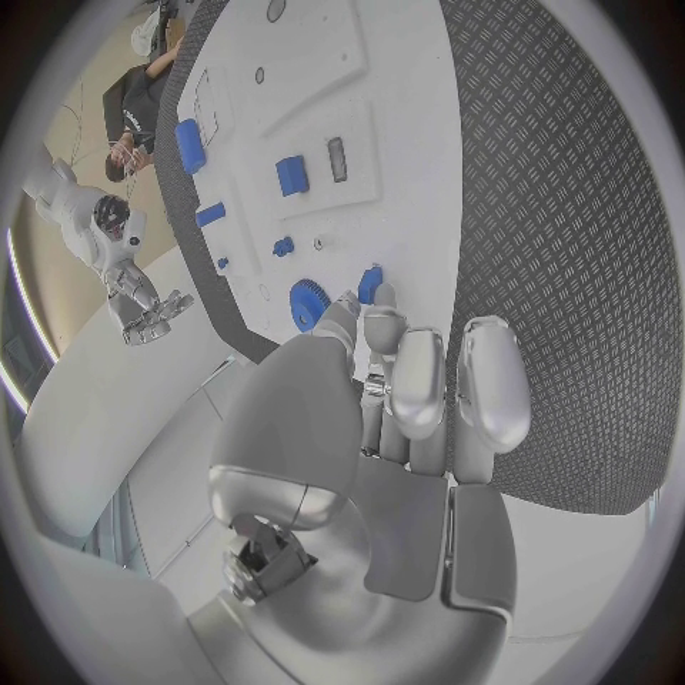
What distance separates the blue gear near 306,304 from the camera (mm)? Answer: 198 millimeters.
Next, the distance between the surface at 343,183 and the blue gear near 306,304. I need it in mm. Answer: 107 millimeters.
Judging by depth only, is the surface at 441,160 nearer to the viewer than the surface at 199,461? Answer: Yes.
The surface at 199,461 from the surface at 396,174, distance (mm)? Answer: 1485 millimeters.
